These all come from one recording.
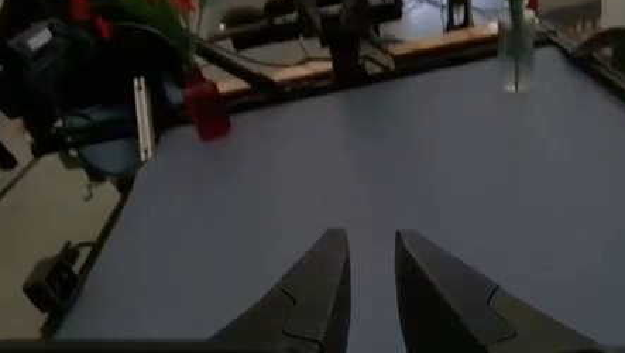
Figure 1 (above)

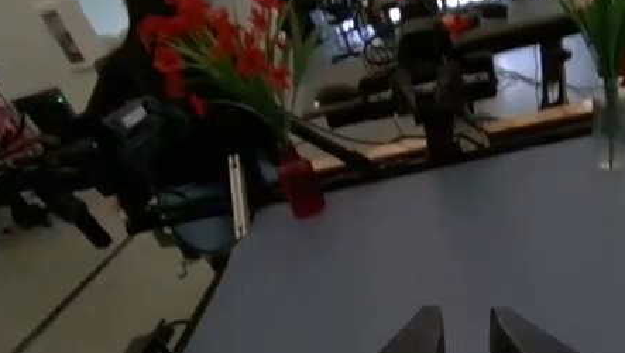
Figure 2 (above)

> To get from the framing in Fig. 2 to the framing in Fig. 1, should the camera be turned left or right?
right
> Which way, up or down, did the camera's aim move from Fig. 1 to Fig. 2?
up
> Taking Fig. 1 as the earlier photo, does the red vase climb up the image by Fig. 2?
no
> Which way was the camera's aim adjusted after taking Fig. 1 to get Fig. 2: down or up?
up
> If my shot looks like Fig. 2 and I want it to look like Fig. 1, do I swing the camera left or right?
right
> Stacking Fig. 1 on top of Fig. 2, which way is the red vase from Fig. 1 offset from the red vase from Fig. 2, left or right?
left
